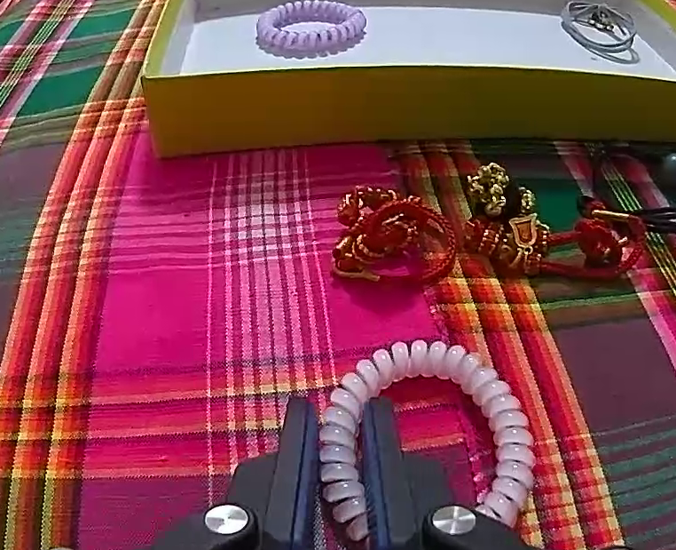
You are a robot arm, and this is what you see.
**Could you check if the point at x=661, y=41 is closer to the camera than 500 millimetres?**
yes

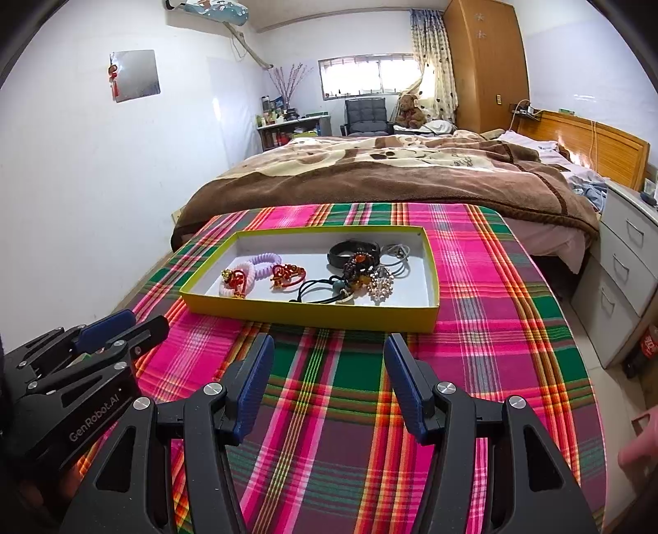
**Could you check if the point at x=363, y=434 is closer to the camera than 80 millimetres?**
no

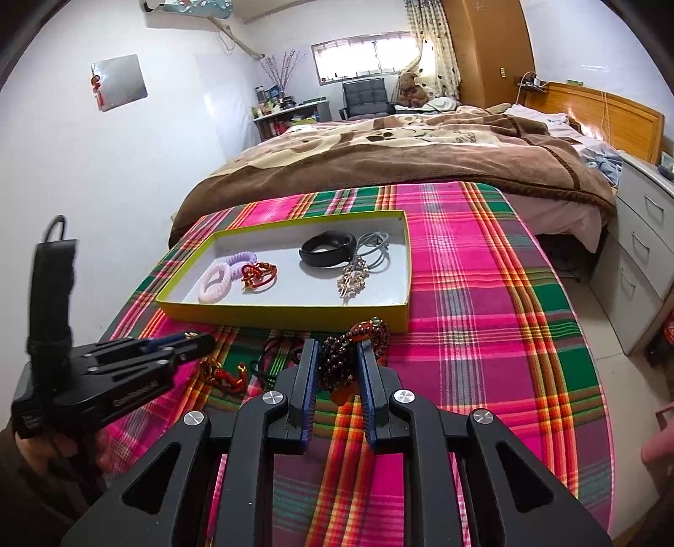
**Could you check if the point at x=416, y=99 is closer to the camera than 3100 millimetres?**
yes

